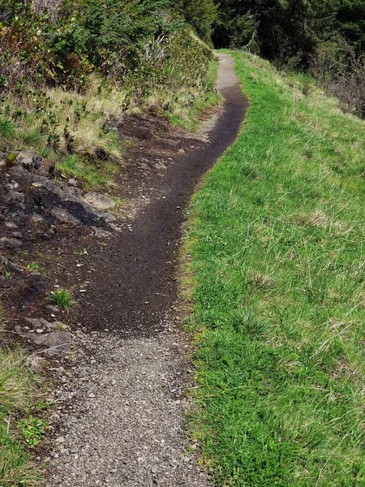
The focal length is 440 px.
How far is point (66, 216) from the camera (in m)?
5.855
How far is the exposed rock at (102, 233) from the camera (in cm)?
595.3
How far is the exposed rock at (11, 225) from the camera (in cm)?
521.1
